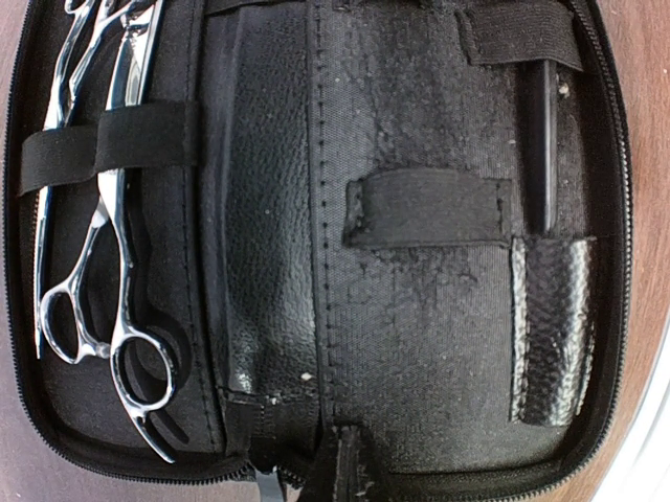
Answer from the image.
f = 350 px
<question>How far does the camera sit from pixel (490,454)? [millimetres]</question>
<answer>I'd say 90 mm.</answer>
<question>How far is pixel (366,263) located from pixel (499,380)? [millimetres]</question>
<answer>Straight line: 50 mm.</answer>
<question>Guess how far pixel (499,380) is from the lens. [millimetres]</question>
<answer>I'd say 88 mm.</answer>
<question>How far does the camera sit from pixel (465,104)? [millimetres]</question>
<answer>The camera is 82 mm from pixel (465,104).</answer>
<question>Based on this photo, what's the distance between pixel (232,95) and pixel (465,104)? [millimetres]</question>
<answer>They're about 62 mm apart.</answer>
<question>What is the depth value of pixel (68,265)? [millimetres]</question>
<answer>Roughly 90 mm.</answer>
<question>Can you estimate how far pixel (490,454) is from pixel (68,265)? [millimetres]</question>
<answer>approx 146 mm</answer>
